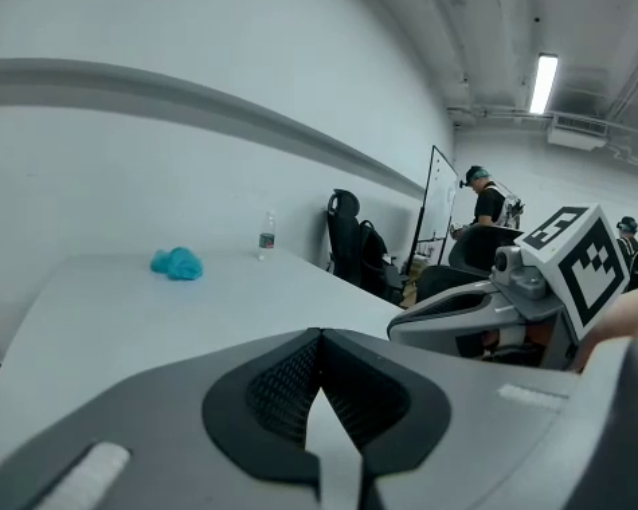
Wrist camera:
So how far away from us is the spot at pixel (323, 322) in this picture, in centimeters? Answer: About 52.8 cm.
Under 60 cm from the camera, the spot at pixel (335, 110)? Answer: nope
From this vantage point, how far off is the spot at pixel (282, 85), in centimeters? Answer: The spot at pixel (282, 85) sits about 83.5 cm away.
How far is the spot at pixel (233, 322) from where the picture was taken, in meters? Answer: Depth: 0.455 m.
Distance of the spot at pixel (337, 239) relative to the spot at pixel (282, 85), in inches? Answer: Somewhere around 38.7 in.
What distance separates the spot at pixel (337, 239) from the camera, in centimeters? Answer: It's roughly 135.0 cm from the lens.
